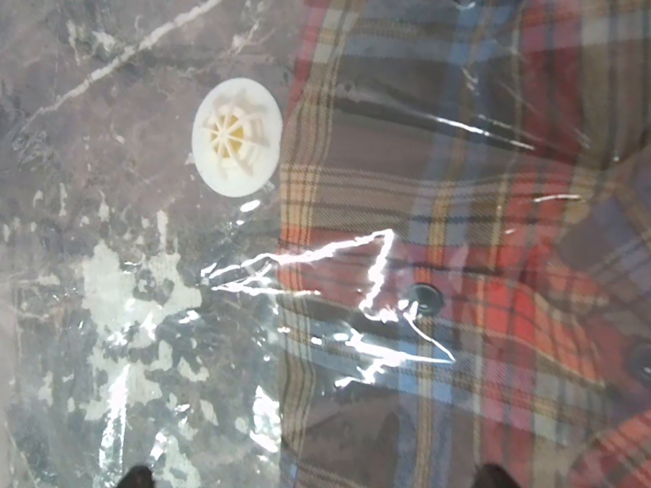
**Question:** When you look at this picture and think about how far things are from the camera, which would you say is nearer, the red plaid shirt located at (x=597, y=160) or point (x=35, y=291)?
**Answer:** The red plaid shirt located at (x=597, y=160)

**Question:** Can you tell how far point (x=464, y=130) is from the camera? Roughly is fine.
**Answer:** About 16 centimeters

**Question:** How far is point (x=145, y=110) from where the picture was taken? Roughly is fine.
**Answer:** About 27 centimeters

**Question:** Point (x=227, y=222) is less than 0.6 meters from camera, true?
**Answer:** Yep

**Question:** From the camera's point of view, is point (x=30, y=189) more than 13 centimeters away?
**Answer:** Yep

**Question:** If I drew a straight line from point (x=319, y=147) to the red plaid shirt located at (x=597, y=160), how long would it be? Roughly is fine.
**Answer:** About 9 centimeters

